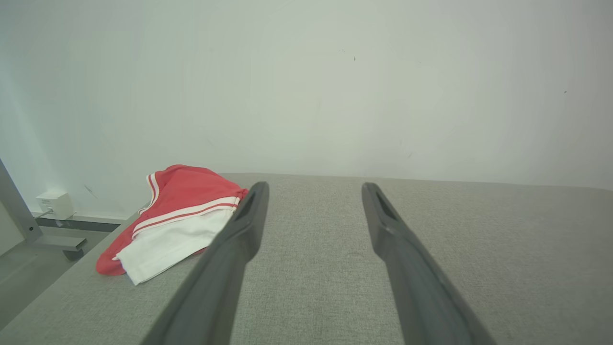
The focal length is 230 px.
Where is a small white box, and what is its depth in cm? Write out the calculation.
Location: (55, 203)
Edge pixels: (49, 190), (63, 220)
Size in pixels = √((63 − 49)² + (220 − 190)²) = 33 px
Real size ≈ 11.7 cm
Distance = focal length × real size / size in pixels = 230 × 11.7 / 33 = 81.5 cm
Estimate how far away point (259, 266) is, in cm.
27.0
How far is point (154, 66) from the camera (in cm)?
60.3
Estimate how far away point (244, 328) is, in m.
0.211
